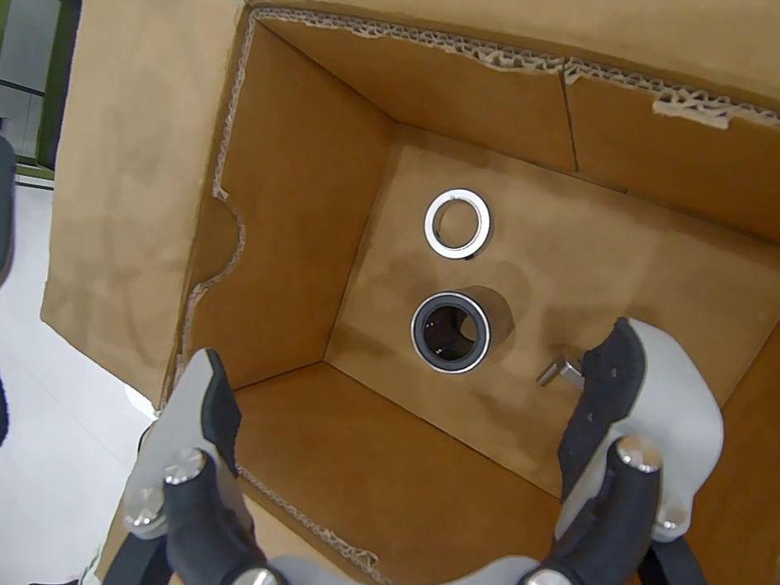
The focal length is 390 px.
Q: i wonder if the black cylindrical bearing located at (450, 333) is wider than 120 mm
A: Nope.
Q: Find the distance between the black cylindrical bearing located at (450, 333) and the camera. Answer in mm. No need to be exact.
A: It's roughly 274 mm from the lens.
